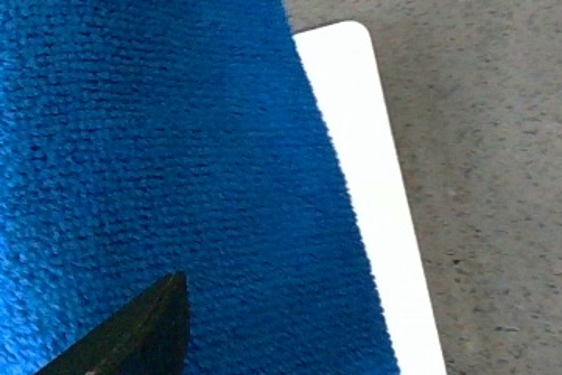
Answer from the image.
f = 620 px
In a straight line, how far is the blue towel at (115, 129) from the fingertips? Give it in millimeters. 68
